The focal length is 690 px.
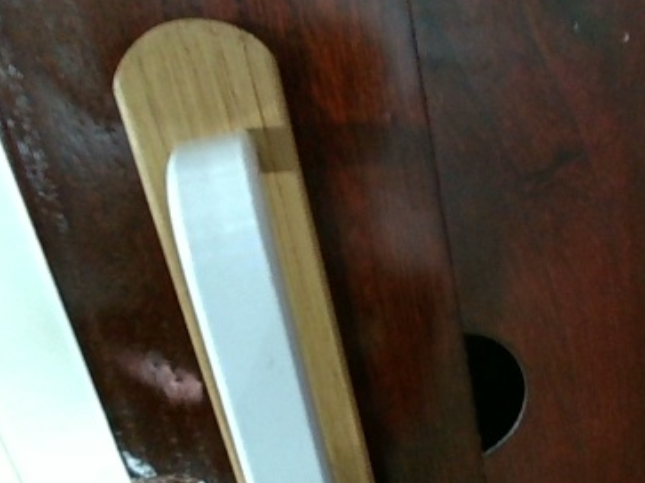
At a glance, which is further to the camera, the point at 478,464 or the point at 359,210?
the point at 478,464

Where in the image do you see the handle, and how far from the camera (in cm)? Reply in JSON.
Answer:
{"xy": [274, 450], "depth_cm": 12.4}

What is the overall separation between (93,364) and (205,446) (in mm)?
37

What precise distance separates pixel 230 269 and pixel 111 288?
7.0 cm

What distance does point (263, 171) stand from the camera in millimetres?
146

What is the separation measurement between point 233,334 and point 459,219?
85mm

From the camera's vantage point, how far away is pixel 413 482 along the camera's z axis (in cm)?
18.4

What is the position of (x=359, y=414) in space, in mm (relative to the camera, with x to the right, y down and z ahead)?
(10, 44, 173)

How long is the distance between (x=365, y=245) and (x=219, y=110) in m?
0.049

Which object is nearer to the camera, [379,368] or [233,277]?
[233,277]

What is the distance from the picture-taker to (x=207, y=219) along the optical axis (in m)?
0.120

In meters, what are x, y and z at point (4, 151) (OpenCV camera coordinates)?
(-0.075, -0.021, 0.172)

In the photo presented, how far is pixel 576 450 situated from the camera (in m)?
0.205

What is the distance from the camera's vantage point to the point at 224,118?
145 mm

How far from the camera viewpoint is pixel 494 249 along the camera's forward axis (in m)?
0.187

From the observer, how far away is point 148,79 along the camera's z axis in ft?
0.473

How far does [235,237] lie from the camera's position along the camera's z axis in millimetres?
120

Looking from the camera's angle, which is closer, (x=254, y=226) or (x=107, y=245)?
(x=254, y=226)
